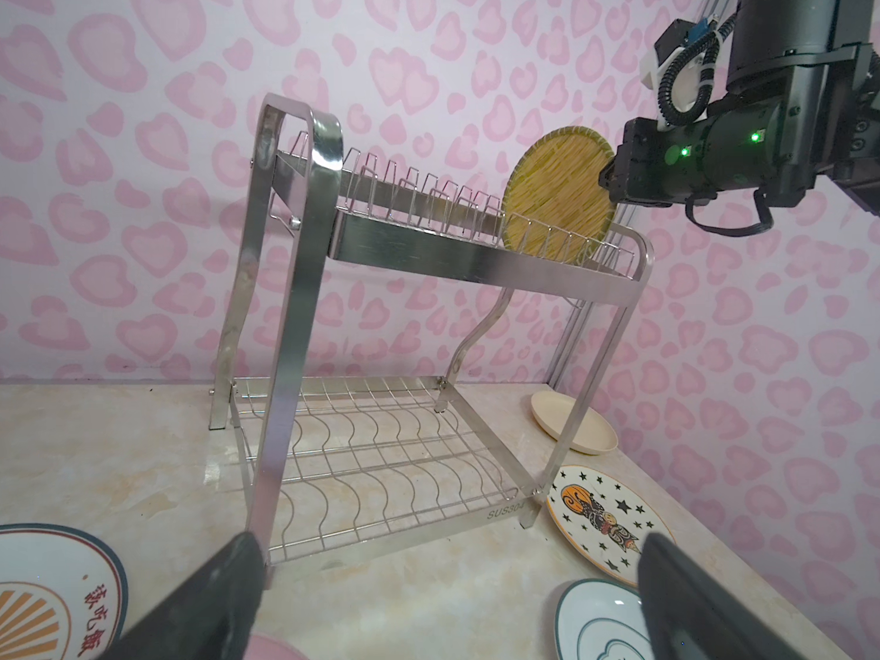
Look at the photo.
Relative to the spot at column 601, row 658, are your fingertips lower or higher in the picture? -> The fingertips are higher in the picture.
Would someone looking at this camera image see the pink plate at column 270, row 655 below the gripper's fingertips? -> Yes.
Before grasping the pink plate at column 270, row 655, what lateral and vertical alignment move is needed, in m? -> About 0.144 m to the left and 0.288 m down.
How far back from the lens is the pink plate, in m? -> Close to 0.330 m.
